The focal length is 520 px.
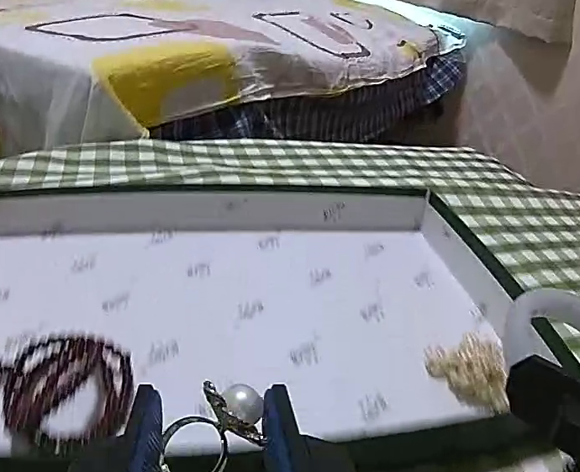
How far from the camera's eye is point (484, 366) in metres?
0.251

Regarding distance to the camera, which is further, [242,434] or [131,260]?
[131,260]

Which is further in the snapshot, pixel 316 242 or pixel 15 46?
pixel 15 46

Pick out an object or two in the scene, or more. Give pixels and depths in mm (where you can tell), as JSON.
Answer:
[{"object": "bed", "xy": [129, 66], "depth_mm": 522}, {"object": "pearl ring", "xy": [213, 433]}, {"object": "shallow white-lined tray", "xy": [466, 244], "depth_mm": 346}, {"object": "dark beaded strand", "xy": [63, 388]}]

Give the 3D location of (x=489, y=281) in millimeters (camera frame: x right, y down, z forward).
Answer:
(130, 27, 319)

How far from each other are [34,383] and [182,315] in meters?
0.092

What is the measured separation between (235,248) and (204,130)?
1.109 ft

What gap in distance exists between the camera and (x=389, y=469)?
21.1 cm

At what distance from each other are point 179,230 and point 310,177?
13.8cm

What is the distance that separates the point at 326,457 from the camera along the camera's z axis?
0.291ft

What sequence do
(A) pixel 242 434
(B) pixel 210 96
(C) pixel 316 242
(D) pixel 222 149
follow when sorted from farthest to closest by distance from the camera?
1. (B) pixel 210 96
2. (D) pixel 222 149
3. (C) pixel 316 242
4. (A) pixel 242 434

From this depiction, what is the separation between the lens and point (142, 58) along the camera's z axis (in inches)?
21.42

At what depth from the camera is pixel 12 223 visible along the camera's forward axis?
1.045 feet

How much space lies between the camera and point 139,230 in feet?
1.134

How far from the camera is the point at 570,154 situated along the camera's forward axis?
158.4cm

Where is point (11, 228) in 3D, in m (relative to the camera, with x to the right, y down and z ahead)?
(-0.189, -0.008, 0.319)

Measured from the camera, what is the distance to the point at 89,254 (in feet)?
1.039

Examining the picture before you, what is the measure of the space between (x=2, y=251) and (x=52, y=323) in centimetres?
8.6
